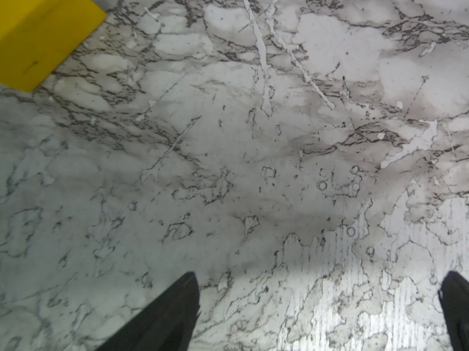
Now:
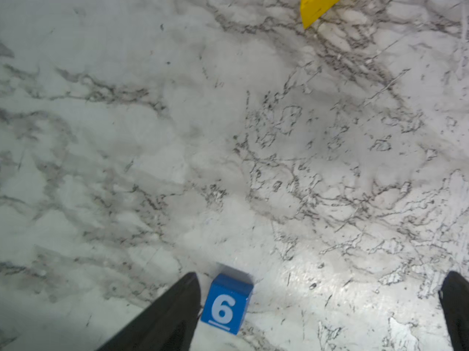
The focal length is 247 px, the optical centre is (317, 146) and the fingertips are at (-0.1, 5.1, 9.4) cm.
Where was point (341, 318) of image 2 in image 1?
out of view
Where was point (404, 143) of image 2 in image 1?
[211, 219]
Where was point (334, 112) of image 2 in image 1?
[97, 201]
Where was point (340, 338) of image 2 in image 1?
out of view
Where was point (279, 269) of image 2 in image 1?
out of view
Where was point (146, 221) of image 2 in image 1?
out of view
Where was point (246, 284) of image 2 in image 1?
out of view
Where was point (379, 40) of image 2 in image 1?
[151, 87]
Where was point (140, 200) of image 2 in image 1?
out of view
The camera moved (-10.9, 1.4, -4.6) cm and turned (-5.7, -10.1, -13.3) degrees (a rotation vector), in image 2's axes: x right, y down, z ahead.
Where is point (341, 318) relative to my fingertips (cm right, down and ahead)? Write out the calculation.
Same point in image 1: out of view, so can't triangulate
Depth ≈ 19.7 cm
Right of the camera ≈ 1.8 cm
Down from the camera ≈ 12.8 cm
From the fingertips = (right, down, depth) − fingertips = (1.8, 12.8, 19.7) − (-0.1, 5.1, 9.4) = (1.9, 7.7, 10.3) cm
Between the fingers? no
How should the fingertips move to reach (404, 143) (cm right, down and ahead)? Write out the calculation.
Same point in image 1: (211, 219)
Lens distortion: small
With the camera's turn undone = (211, 219) rotated by (5.7, 10.1, 13.3) degrees = (251, 170)
Parallax in x = 251 − 404 = -153 px
Pixels from centre = 251 − 317 = -66 px
Depth = (focal length × move right − pixels from centre × move ahead) / parallax = (247 × (-10.9) − (-66) × (-4.6)) / (-153) = (-2692.3 − 303.6) / (-153) = -2995.9 / (-153) = 19.6 cm
Right of the camera = (x − centre x) × depth / focal length = (404 − 317) × 19.6 / 247 = 6.9 cm
Down from the camera = (y − centre y) × depth / focal length = (143 − 146) × 19.6 / 247 = -0.2 cm
From the fingertips = (right, down, depth) − fingertips = (6.9, -0.2, 19.6) − (-0.1, 5.1, 9.4) = (7.0, -5.3, 10.2) cm
Between the fingers? no
